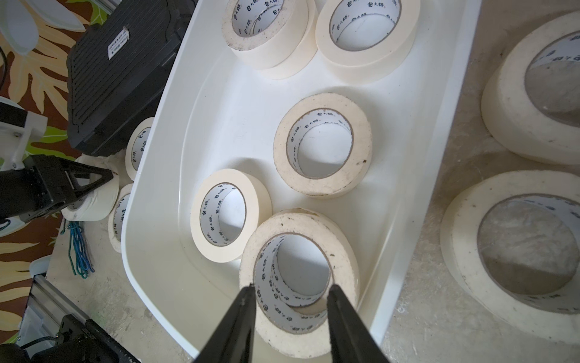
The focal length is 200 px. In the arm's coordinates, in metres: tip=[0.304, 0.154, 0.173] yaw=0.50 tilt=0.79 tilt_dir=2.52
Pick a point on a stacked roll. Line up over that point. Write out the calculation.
Stacked roll: at (343, 251)
Spot straight below the gripper: (330, 268)
Error right in the image ≈ 0.012 m
Error up in the image ≈ 0.014 m
Image right, in the arm's axes = (cos(yaw), sin(yaw)) = (cos(0.50), sin(0.50)) = (0.878, 0.479)
Image up, in the arm's axes = (-sin(yaw), cos(yaw)) = (-0.479, 0.878)
Move = error right · image right + error up · image up = 0.012 · (0.878, 0.479) + 0.014 · (-0.479, 0.878) = (0.004, 0.018) m
New position = tip + move = (0.304, 0.154) + (0.004, 0.018) = (0.308, 0.172) m
Length of the move = √(0.004² + 0.018²) = 0.018 m
Lined up to begin with (within 0.02 m)? 0.018 < 0.02, so yes
